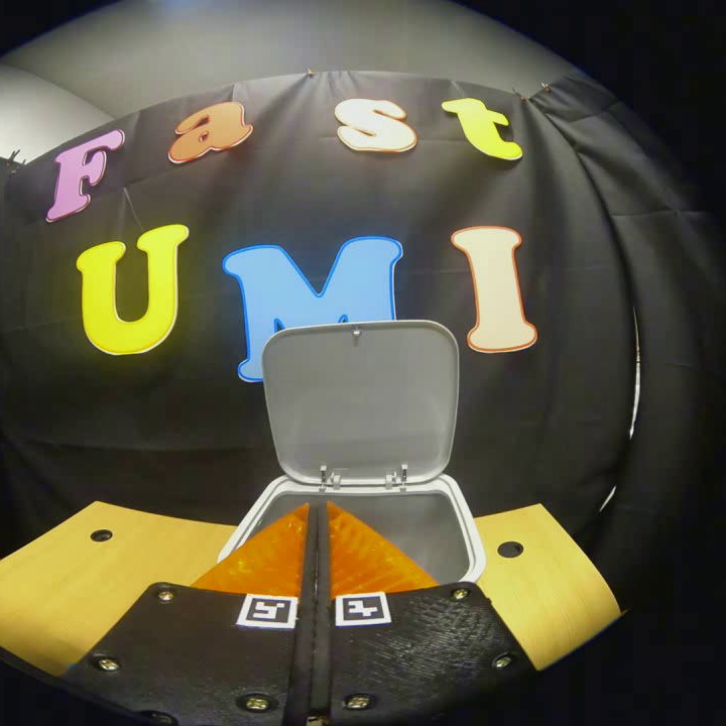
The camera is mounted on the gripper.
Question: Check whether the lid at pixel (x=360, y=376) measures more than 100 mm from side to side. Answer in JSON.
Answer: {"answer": true}

